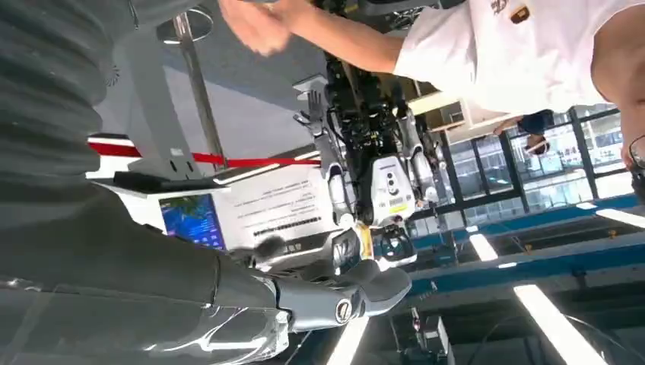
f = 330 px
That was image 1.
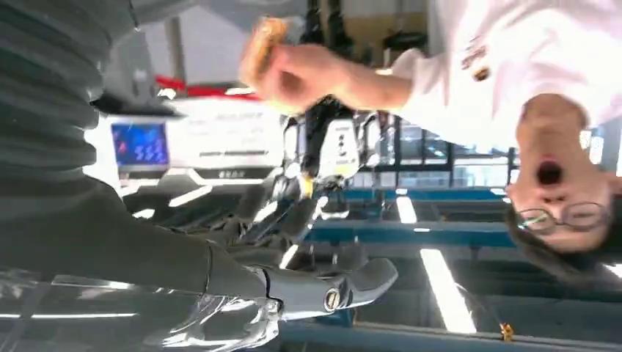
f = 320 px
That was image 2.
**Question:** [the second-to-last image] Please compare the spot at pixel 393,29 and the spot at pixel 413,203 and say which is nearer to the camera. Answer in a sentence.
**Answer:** Comparing the spot at pixel 393,29 and the spot at pixel 413,203, the smaller distance from the camera belongs to the spot at pixel 413,203.

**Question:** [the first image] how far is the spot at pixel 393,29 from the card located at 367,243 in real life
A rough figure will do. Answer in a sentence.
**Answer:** The direct distance between the card located at 367,243 and the spot at pixel 393,29 works out to 6 ft.

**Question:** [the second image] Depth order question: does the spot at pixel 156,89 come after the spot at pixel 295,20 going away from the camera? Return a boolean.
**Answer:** false

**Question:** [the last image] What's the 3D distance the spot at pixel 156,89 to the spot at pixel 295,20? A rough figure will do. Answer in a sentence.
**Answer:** The straight-line distance between the spot at pixel 156,89 and the spot at pixel 295,20 is 8 ft.

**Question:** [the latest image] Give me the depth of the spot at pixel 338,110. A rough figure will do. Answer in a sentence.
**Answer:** The spot at pixel 338,110 lies at roughly 7 ft from the camera.

